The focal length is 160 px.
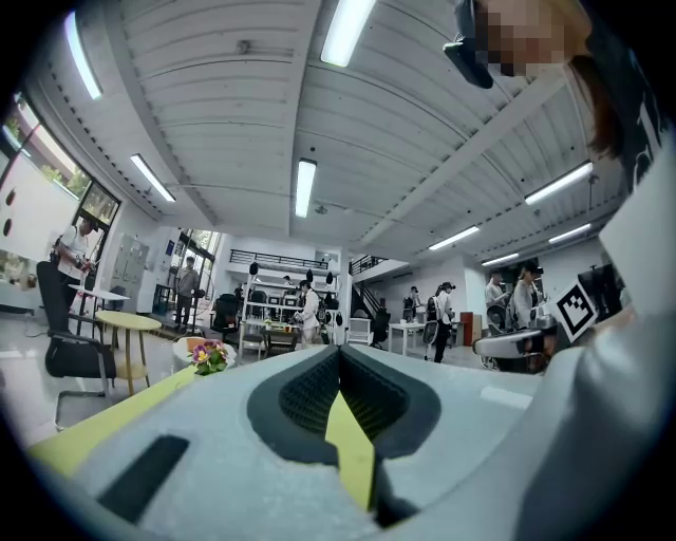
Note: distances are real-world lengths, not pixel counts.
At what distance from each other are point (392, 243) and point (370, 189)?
222.7cm

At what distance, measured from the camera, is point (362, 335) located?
10.116 ft

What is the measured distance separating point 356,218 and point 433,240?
228.7 cm

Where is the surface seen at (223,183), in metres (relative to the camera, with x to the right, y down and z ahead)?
(-2.009, -1.476, 2.249)

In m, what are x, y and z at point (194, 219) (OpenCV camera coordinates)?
(-3.473, -1.166, 3.009)

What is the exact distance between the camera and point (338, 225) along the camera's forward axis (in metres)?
3.662

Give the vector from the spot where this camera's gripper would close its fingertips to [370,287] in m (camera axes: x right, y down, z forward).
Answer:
(1.137, 0.683, 5.406)

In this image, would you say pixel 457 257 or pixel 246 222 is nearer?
pixel 246 222

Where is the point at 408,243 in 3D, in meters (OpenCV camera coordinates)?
(1.991, -0.668, 4.253)

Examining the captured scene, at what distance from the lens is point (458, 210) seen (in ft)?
8.480

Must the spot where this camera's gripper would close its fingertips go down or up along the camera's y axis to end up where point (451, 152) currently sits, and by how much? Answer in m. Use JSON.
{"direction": "up", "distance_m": 1.523}

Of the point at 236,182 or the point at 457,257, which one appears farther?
the point at 457,257

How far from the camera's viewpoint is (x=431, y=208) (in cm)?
269.1

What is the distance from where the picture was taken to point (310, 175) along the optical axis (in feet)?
5.723

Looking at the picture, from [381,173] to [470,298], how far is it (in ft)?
15.578

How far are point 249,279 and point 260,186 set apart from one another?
177.0 cm

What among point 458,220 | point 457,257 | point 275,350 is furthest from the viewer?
point 457,257

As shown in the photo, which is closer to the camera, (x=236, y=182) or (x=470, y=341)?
(x=236, y=182)

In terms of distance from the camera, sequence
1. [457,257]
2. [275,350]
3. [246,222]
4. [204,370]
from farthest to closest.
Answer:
1. [457,257]
2. [246,222]
3. [275,350]
4. [204,370]

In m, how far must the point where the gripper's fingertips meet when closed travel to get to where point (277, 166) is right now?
2.595

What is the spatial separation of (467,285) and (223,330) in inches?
260.46

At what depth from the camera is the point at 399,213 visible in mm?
2743

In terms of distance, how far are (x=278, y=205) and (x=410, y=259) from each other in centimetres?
406.8

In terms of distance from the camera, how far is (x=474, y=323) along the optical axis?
12.449 feet

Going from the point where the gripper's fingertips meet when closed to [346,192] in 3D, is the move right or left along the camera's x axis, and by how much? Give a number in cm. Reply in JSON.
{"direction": "right", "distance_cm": 14.8}

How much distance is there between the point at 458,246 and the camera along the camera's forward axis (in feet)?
13.327

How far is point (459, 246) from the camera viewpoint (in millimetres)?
4057
